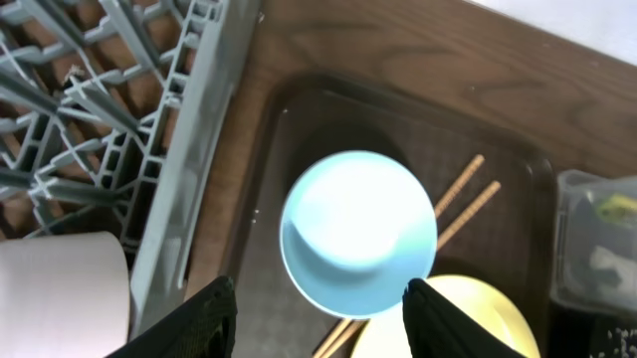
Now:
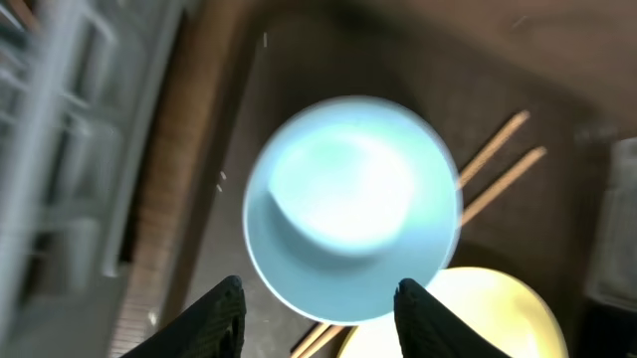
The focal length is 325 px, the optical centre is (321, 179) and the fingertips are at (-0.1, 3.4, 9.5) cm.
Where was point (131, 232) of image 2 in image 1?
[190, 256]
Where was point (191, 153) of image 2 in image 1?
[234, 194]
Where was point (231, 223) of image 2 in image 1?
[264, 247]
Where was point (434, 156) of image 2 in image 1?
[413, 190]
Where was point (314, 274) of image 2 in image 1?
[329, 286]
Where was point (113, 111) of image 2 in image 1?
[195, 165]
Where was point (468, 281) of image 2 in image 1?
[451, 287]
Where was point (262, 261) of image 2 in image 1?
[295, 274]
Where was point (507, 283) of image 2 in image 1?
[482, 288]
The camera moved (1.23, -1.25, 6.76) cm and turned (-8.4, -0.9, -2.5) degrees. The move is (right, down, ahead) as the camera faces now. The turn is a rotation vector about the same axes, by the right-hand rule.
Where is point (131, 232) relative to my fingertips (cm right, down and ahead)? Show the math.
Same point in image 1: (190, 256)
Lens distortion: small
Corrected for the turn = (190, 256) rotated by (8.4, 0.9, 2.5) degrees = (197, 201)
Disparity in x = 197 - 131 = 66 px
Pixels from centre = 197 - 321 = -124 px
Depth = (focal length · move right - pixels from centre · move ahead) / disparity = (325 · 1.23 - (-124) · 6.76) / 66 = (399.75 - (-838.24)) / 66 = 1237.99 / 66 = 18.8 cm
Right of the camera = (x - centre x) · depth / focal length = (131 - 321) · 18.8 / 325 = -11.0 cm
Down from the camera = (y - centre y) · depth / focal length = (232 - 179) · 18.8 / 325 = 3.1 cm
From the fingertips = (right, down, depth) - fingertips = (-11.0, 3.1, 18.8) - (-0.1, 3.4, 9.5) = (-10.9, -0.3, 9.3) cm
Would closing now pinch that exact spot? no
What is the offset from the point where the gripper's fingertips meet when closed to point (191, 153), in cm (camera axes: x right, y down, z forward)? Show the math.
Same point in image 1: (234, 194)
Lens distortion: small
Corrected for the turn = (234, 194) rotated by (8.4, 0.9, 2.5) degrees = (240, 143)
Disparity in x = 240 - 191 = 49 px
Pixels from centre = 240 - 321 = -81 px
Depth = (focal length · move right - pixels from centre · move ahead) / disparity = (325 · 1.23 - (-81) · 6.76) / 49 = (399.75 - (-547.56)) / 49 = 947.31 / 49 = 19.3 cm
Right of the camera = (x - centre x) · depth / focal length = (191 - 321) · 19.3 / 325 = -7.7 cm
Down from the camera = (y - centre y) · depth / focal length = (153 - 179) · 19.3 / 325 = -1.5 cm
From the fingertips = (right, down, depth) - fingertips = (-7.7, -1.5, 19.3) - (-0.1, 3.4, 9.5) = (-7.6, -4.9, 9.8) cm
Would closing now pinch that exact spot? no
